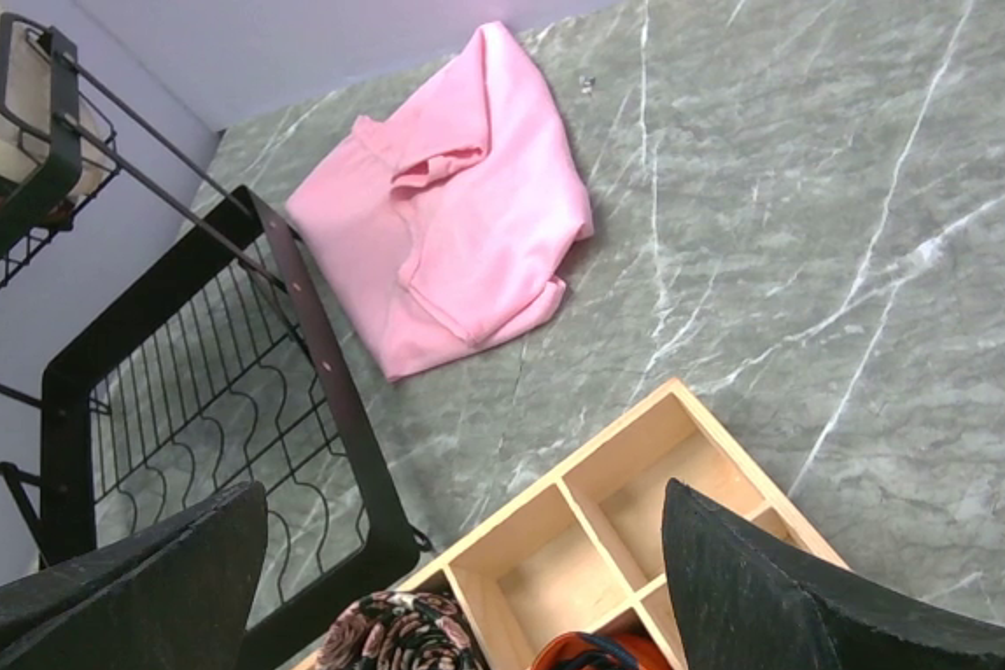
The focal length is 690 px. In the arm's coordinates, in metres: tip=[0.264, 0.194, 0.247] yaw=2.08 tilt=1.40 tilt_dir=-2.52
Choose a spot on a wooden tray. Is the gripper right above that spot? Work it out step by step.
Wooden tray: pixel (566, 560)
Going straight down, the gripper lands at: (729, 655)
Error right in the picture ≈ -0.080 m
Error up in the picture ≈ 0.056 m
Picture right, in the arm's axes = (cos(yaw), sin(yaw)) = (cos(2.08), sin(2.08)) = (-0.487, 0.873)
Picture up, in the arm's axes = (-sin(yaw), cos(yaw)) = (-0.873, -0.487)
Move = error right × picture right + error up × picture up = -0.080 × (-0.487, 0.873) + 0.056 × (-0.873, -0.487) = (-0.010, -0.097) m
Goal = tip + move = (0.264, 0.194) + (-0.010, -0.097) = (0.254, 0.097) m
Distance to move = √((-0.010)² + (-0.097)²) = 0.098 m
Lined up (within 0.02 m)? 0.098 ≥ 0.02, so no
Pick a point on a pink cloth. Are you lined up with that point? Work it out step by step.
Pink cloth: pixel (442, 217)
Going straight down, the gripper lands at: (729, 655)
Error right in the picture ≈ -0.157 m
Error up in the picture ≈ 0.328 m
Picture right, in the arm's axes = (cos(yaw), sin(yaw)) = (cos(2.08), sin(2.08)) = (-0.487, 0.873)
Picture up, in the arm's axes = (-sin(yaw), cos(yaw)) = (-0.873, -0.487)
Move = error right × picture right + error up × picture up = -0.157 × (-0.487, 0.873) + 0.328 × (-0.873, -0.487) = (-0.210, -0.297) m
Goal = tip + move = (0.264, 0.194) + (-0.210, -0.297) = (0.054, -0.103) m
Distance to move = √((-0.210)² + (-0.297)²) = 0.364 m
Lined up (within 0.02 m)? 0.364 ≥ 0.02, so no
